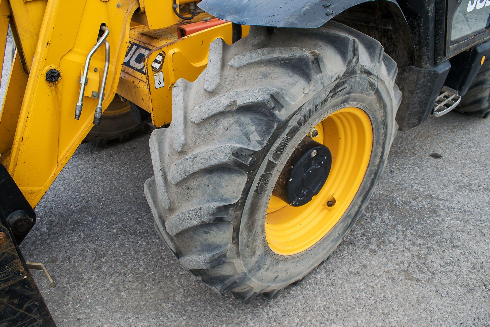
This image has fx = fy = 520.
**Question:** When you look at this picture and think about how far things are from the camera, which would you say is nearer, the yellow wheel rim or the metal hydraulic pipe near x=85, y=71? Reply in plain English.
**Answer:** In the depth comparison of the yellow wheel rim and the metal hydraulic pipe near x=85, y=71, the closer one is the metal hydraulic pipe.

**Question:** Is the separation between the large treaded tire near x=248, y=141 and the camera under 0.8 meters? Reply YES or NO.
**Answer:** NO.

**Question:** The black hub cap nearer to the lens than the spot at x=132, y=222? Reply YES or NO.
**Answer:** YES.

